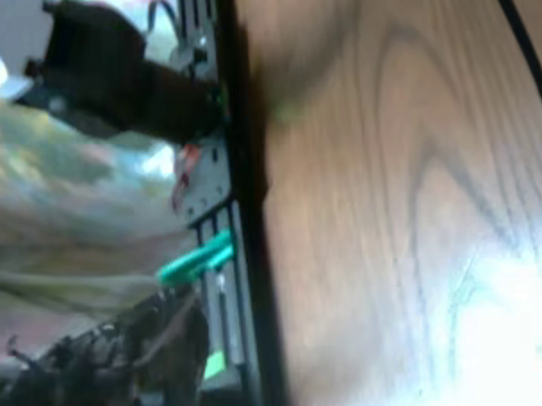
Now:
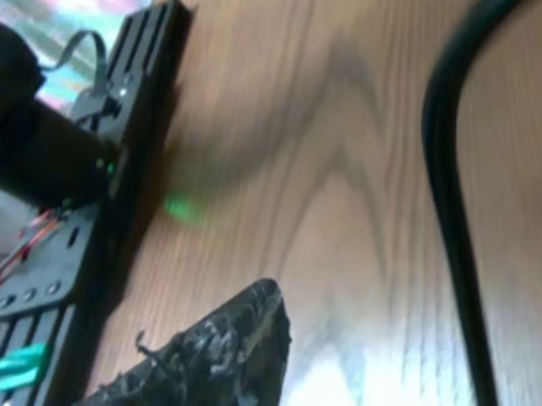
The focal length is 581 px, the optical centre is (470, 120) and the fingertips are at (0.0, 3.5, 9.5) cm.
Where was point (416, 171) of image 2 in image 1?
[456, 13]
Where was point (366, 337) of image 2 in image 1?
[458, 142]
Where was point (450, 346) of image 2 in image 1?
[522, 126]
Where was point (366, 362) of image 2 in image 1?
[463, 157]
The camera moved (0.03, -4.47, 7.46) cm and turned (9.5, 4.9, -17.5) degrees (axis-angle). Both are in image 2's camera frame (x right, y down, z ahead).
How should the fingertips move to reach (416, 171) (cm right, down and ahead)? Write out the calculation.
Match in image 1: (456, 13)
Lens distortion: small
Without the rotation = (456, 13) rotated by (-9.5, -4.9, 17.5) degrees = (425, 102)
Shift in y = 102 - 171 = -69 px
Pixels from centre = 102 - 120 = -18 px
Depth = (focal length × move down - pixels from centre × move ahead) / shift = (581 × (-4.47) - (-18) × 7.46) / (-69) = (-2597.07 - (-134.28)) / (-69) = -2462.79 / (-69) = 35.7 cm
Right of the camera = (x - centre x) × depth / focal length = (416 - 470) × 35.7 / 581 = -3.3 cm
Down from the camera = (y - centre y) × depth / focal length = (171 - 120) × 35.7 / 581 = 3.1 cm
From the fingertips = (right, down, depth) - fingertips = (-3.3, 3.1, 35.7) - (0.0, 3.5, 9.5) = (-3.3, -0.4, 26.2) cm
Is that point where the fingertips would close? no
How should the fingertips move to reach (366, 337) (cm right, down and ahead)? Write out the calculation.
Match in image 1: (458, 142)
Lens distortion: small
Without the rotation = (458, 142) rotated by (-9.5, -4.9, 17.5) degrees = (387, 226)
Shift in y = 226 - 337 = -111 px
Pixels from centre = 226 - 120 = 106 px
Depth = (focal length × move down - pixels from centre × move ahead) / shift = (581 × (-4.47) - 106 × 7.46) / (-111) = (-2597.07 - 790.76) / (-111) = -3387.83 / (-111) = 30.5 cm
Right of the camera = (x - centre x) × depth / focal length = (366 - 470) × 30.5 / 581 = -5.5 cm
Down from the camera = (y - centre y) × depth / focal length = (337 - 120) × 30.5 / 581 = 11.4 cm
From the fingertips = (right, down, depth) - fingertips = (-5.5, 11.4, 30.5) - (0.0, 3.5, 9.5) = (-5.5, 7.9, 21.0) cm
Is that point where the fingertips would close? no
